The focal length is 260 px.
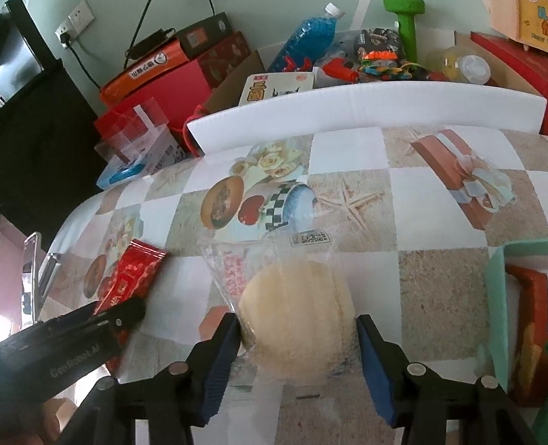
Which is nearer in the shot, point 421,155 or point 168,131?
point 421,155

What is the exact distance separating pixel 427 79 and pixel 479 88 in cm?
15.6

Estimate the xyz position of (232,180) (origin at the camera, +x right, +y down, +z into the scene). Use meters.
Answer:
(-0.037, -0.037, 0.227)

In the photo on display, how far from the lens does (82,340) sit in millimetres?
94

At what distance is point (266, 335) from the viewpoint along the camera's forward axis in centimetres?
9.6

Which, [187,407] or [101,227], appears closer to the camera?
[187,407]

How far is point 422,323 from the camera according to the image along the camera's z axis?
11.3 cm

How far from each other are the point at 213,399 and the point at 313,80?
37.2cm

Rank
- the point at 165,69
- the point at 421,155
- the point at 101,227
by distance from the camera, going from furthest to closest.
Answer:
1. the point at 165,69
2. the point at 101,227
3. the point at 421,155

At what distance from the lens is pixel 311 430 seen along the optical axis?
0.098 m

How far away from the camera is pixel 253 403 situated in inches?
4.60

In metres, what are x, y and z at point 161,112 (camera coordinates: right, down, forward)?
(-0.196, -0.193, 0.394)

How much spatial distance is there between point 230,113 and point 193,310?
0.667 feet

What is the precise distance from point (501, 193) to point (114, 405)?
238 mm

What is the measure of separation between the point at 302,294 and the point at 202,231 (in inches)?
5.02

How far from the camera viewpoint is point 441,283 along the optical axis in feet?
0.395

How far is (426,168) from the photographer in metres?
0.165

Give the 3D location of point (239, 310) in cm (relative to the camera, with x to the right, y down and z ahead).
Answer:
(-1.5, 3.8, 10.7)

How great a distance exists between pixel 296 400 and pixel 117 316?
12.8 cm

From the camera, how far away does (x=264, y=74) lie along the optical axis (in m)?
0.348

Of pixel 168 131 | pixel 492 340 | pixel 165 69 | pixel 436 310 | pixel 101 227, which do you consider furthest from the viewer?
pixel 168 131

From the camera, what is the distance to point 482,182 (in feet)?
0.467

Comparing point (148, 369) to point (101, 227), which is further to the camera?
point (101, 227)
